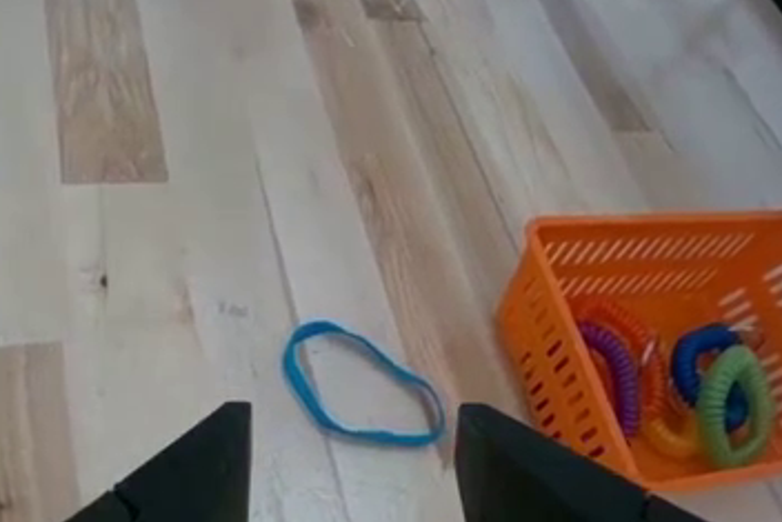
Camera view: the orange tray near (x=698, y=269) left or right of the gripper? Right.
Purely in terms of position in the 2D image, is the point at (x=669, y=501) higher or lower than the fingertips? Lower.
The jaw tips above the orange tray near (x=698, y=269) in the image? No.
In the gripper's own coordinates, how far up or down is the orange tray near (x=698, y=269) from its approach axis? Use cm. Down 4.7cm.
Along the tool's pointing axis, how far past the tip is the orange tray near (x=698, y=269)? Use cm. 23.3cm.
